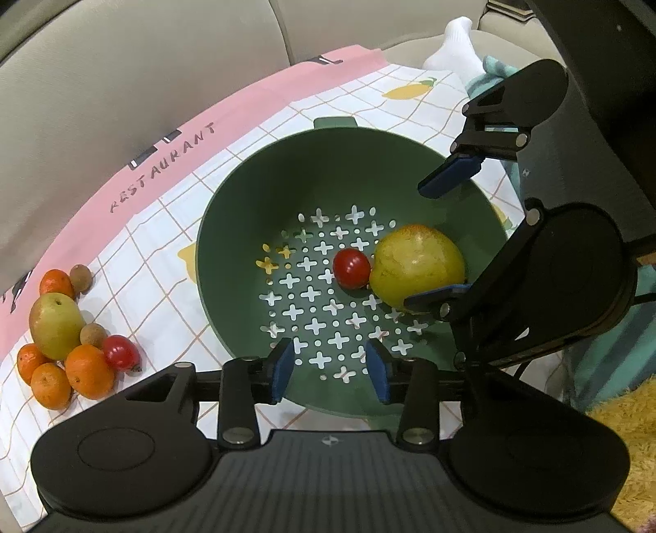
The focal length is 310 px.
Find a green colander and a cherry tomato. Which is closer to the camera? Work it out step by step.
Green colander: at (324, 189), depth ≈ 25.3 cm
Cherry tomato: at (351, 267), depth ≈ 22.4 cm
Comparison: 22.4 < 25.3
Answer: cherry tomato
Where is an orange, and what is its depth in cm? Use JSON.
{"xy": [89, 374], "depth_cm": 17.8}
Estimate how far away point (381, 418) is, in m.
0.14
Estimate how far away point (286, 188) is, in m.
0.23
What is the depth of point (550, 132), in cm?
9.2
